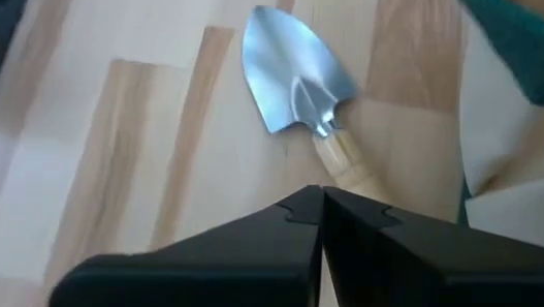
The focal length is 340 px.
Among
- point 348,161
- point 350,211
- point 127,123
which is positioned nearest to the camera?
point 350,211

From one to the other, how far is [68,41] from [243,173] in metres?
0.116

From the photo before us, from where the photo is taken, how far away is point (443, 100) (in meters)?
0.161

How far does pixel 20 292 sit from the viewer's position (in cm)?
15.6

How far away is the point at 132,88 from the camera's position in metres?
0.171

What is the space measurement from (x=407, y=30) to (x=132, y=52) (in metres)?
0.143

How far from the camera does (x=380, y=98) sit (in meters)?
0.163

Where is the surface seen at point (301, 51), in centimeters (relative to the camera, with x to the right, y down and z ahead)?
(1.6, -5.2, 17.0)

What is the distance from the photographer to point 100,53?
17.6 cm

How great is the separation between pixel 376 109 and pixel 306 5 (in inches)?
2.63

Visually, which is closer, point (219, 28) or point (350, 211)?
point (350, 211)

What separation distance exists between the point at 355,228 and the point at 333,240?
0.016 metres

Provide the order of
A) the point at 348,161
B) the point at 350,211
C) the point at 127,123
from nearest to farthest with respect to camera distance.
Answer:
the point at 350,211, the point at 348,161, the point at 127,123

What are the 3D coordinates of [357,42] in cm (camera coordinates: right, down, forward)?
(4.4, -5.7, 16.9)

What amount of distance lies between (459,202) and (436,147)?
0.090 ft

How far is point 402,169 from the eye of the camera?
15.6 cm

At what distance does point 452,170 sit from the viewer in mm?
155

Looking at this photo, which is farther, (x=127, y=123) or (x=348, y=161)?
(x=127, y=123)

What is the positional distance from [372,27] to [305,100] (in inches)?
2.18

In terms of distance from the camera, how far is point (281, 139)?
0.162 meters

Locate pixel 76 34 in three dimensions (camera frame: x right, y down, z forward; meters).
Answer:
(-0.102, -0.062, 0.179)

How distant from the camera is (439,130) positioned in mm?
159
